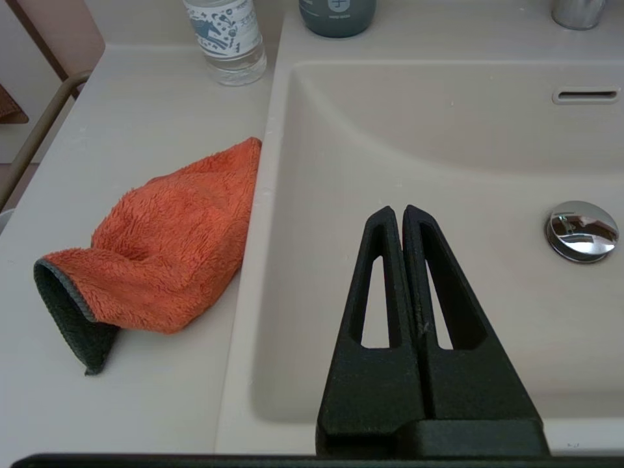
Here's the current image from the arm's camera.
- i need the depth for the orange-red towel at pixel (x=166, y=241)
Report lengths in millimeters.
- Estimated at 352 millimeters.
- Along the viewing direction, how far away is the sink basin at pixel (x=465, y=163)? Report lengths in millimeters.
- 479 millimeters from the camera.
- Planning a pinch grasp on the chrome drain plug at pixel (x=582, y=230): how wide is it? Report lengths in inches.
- It's about 2.6 inches across.
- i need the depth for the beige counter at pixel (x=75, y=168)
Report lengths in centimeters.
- Somewhere near 46.0 centimeters.
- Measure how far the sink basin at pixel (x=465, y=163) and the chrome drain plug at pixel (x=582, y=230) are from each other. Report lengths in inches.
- approx 5.6 inches
